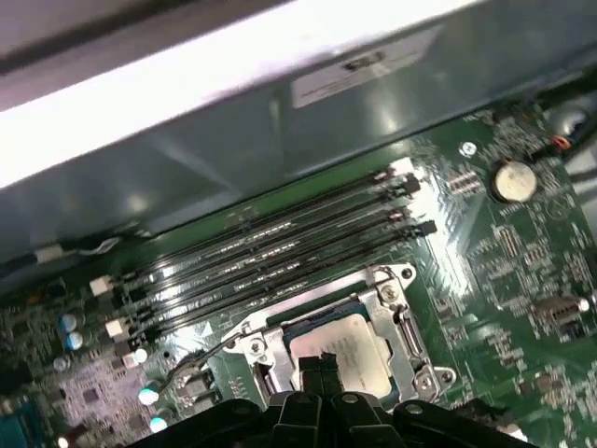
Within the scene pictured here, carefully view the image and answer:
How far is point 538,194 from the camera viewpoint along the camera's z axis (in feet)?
0.612

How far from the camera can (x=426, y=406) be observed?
0.354 ft

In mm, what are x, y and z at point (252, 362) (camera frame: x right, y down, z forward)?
(-22, 66, 180)

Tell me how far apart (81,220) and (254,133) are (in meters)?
0.068

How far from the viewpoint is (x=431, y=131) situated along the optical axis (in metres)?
0.186

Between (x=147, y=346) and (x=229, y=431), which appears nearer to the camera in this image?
(x=229, y=431)

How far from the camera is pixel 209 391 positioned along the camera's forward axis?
18.2cm

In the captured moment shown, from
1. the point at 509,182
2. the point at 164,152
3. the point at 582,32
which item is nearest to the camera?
the point at 164,152

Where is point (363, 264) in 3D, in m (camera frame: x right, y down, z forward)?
(0.033, 0.018, 0.183)

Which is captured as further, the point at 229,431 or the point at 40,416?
the point at 40,416

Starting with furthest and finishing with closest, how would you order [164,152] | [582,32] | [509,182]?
[509,182] → [582,32] → [164,152]

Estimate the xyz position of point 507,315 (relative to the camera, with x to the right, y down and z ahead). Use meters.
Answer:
(0.107, 0.044, 0.185)

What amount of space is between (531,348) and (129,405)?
20.4 cm

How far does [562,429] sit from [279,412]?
16.8cm

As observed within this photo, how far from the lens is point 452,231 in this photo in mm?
185

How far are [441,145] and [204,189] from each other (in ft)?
0.395

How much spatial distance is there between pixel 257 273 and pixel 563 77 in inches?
7.53

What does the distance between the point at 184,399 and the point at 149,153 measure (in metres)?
0.145

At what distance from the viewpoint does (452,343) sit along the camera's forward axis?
0.185m

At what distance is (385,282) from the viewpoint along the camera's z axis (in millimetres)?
180

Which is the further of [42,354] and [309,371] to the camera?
[42,354]

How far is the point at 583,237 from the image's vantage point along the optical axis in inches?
7.34

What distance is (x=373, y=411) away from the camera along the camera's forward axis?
0.103 metres
